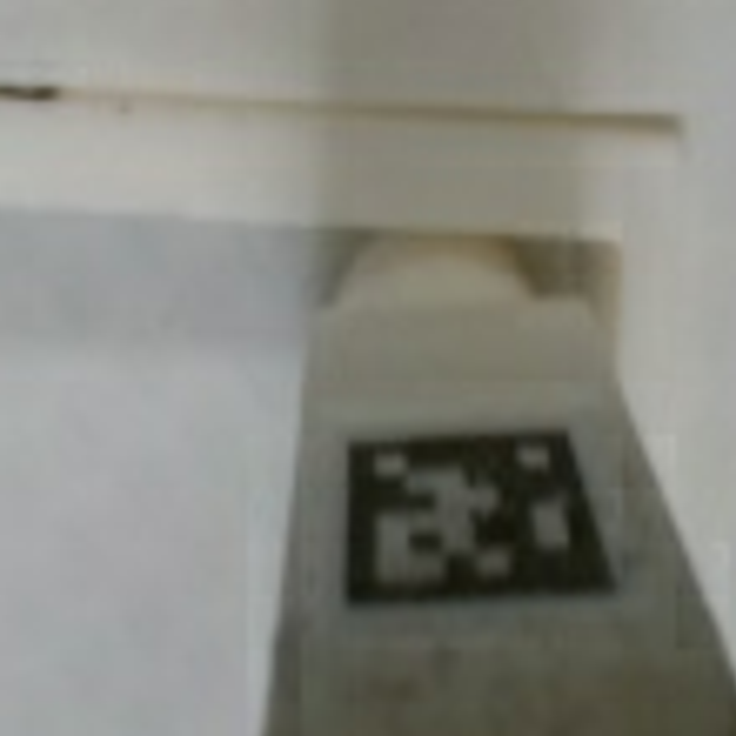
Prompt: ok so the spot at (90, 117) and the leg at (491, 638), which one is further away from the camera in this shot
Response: The spot at (90, 117) lies farther out.

